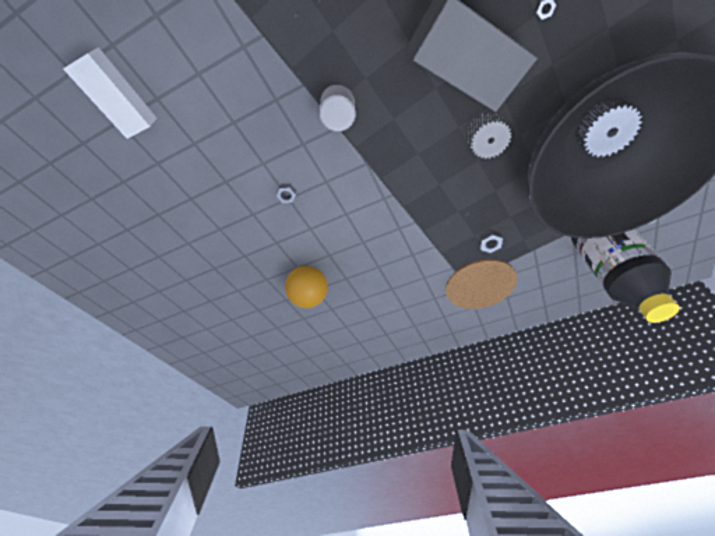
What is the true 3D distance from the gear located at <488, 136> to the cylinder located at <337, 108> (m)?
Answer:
0.150
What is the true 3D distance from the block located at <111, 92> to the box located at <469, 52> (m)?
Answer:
0.310
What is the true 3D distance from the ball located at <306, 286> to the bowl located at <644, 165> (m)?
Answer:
0.403
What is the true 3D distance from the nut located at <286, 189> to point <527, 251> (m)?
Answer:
0.326
